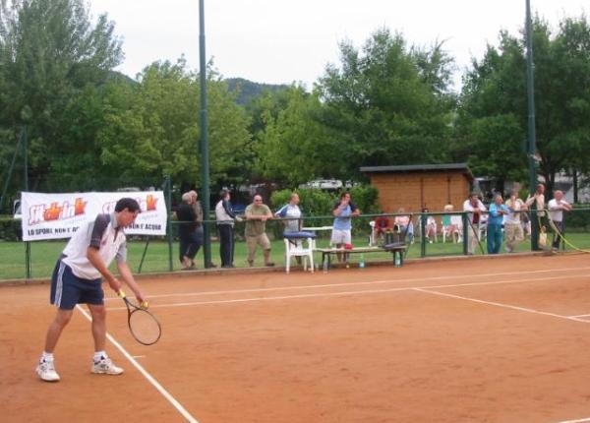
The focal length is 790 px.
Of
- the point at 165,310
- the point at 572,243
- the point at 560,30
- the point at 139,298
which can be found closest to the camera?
the point at 139,298

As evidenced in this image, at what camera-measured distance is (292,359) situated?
8555mm

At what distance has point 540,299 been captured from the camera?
42.2 feet

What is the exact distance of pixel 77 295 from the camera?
7.78m

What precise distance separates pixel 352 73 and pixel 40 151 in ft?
59.8

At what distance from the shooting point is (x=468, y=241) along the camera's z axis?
2112cm

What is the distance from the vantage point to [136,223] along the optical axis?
17969 mm

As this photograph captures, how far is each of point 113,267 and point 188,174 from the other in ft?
78.0

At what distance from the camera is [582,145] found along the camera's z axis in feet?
117

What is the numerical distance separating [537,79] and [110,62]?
27513 millimetres

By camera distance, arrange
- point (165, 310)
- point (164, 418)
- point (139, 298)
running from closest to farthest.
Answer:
point (164, 418), point (139, 298), point (165, 310)

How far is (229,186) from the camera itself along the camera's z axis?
56188 mm

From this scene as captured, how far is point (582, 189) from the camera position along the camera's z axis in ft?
145

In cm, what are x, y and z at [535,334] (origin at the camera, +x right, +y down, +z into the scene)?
(295, 151, 973)

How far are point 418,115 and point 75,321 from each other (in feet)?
100.0

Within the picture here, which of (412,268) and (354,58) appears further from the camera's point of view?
(354,58)

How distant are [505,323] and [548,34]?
1181 inches

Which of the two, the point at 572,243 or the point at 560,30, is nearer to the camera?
the point at 572,243

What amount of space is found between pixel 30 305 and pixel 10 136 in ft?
105

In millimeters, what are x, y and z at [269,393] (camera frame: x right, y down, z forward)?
(-225, 1634, 7113)

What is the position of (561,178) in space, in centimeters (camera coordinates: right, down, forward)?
(1953, -241, 5809)

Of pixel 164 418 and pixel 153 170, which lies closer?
pixel 164 418

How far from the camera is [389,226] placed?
22.9m
